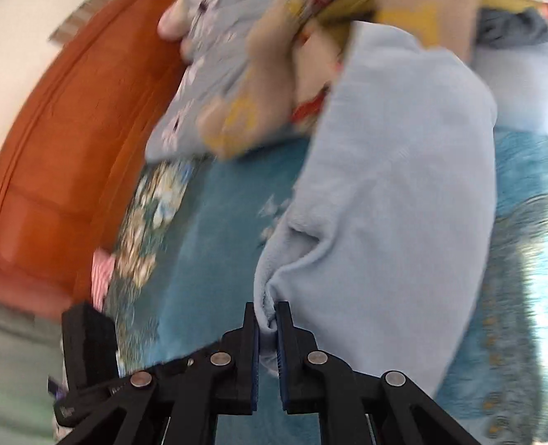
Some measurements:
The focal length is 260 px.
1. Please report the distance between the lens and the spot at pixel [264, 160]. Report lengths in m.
0.419
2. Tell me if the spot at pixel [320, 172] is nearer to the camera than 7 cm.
nope
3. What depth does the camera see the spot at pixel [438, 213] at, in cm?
14.4
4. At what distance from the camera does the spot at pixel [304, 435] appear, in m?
0.207
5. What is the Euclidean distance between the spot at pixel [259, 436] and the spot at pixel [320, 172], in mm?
321
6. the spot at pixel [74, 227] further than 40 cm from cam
yep
